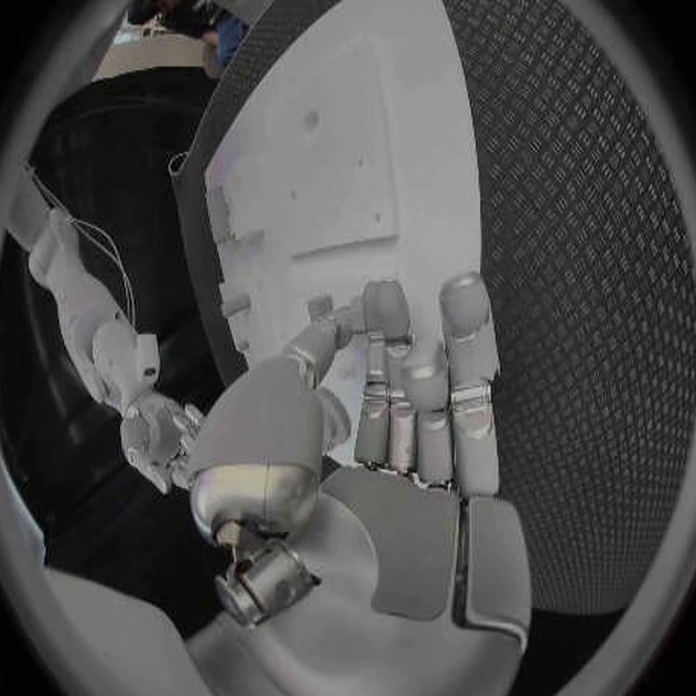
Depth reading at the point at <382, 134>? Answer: Roughly 9.9cm.
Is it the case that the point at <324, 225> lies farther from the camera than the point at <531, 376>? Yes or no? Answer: Yes.
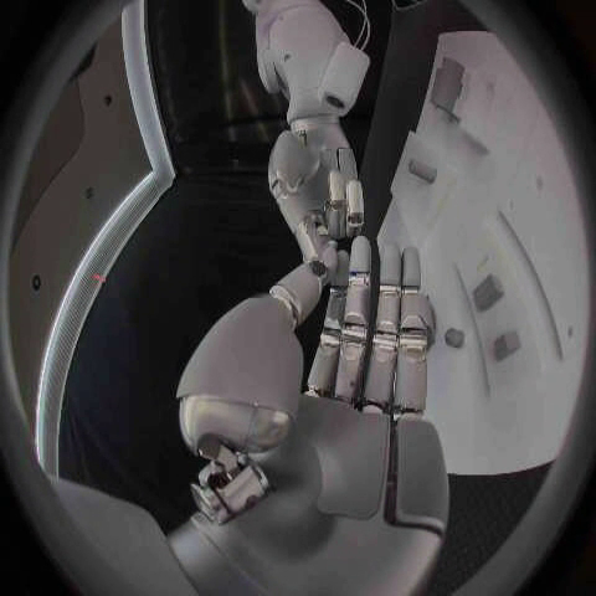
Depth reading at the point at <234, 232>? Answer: Roughly 102.2cm.
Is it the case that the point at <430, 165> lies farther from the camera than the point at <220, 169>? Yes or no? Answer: No.
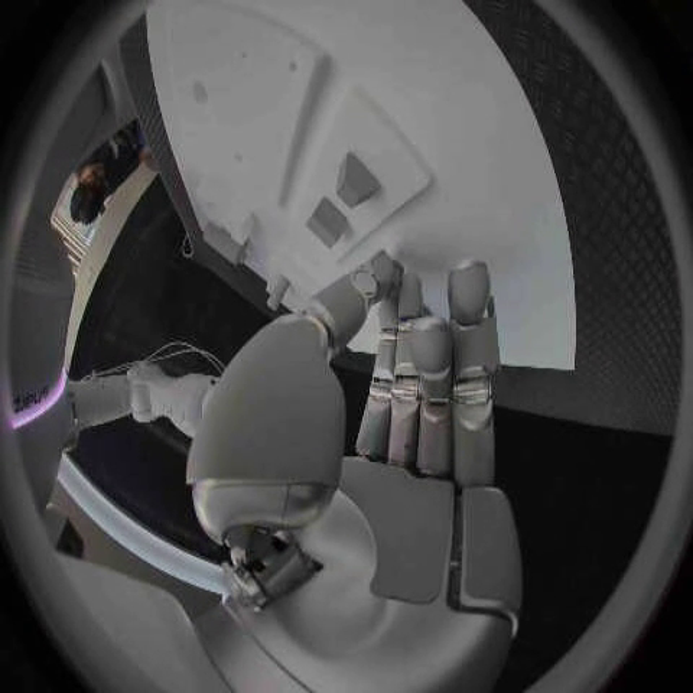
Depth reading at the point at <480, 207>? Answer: Roughly 7.5cm.
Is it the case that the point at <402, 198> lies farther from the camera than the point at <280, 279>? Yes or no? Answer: No.
